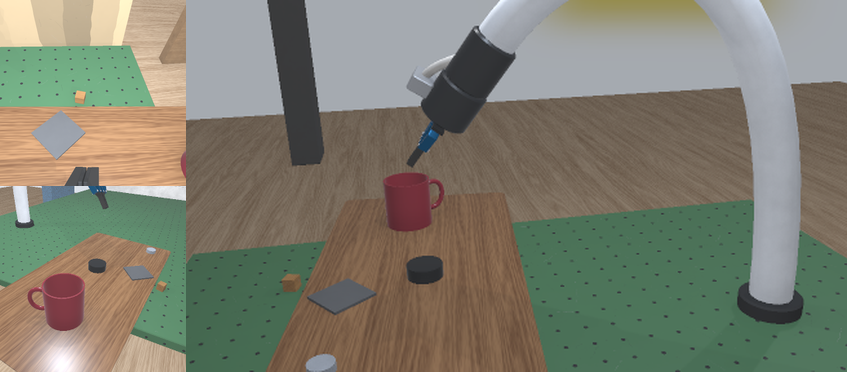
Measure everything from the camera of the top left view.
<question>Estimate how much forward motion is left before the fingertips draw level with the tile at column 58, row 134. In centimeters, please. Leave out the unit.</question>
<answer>21.2</answer>
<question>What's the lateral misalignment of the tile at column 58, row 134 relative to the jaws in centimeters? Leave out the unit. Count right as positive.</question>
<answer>-8.5</answer>
